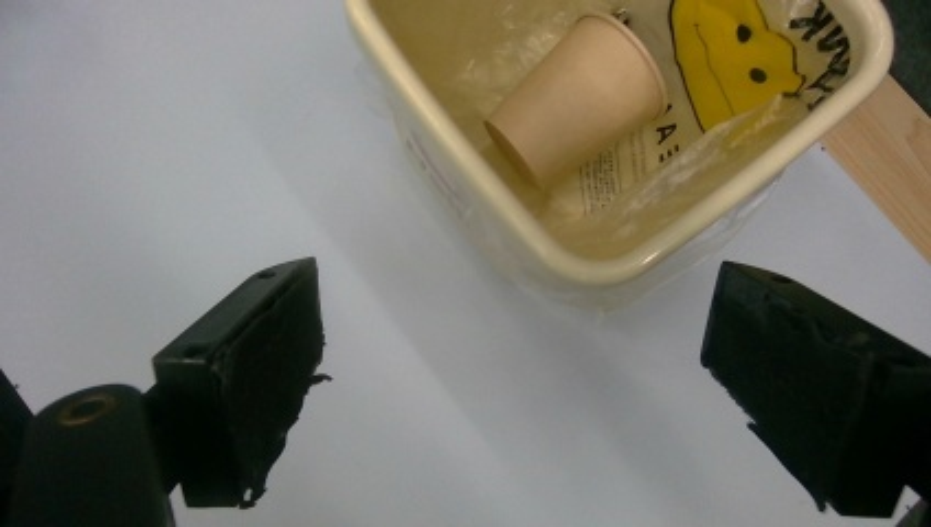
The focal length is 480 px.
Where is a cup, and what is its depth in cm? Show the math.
Position in the image: (576, 99)
Endpoints: (522, 163), (640, 45)
Apparent size = sqrt((640 - 522)^2 + (163 - 45)^2) = 167 px
Actual size: about 8.3 cm
Distance = focal length * actual size / apparent size = 480 * 8.3 / 167 = 23.9 cm
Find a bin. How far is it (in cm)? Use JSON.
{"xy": [613, 268], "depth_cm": 15.8}
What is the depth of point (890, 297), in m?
0.315
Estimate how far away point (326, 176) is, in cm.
30.6
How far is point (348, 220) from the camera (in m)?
0.303
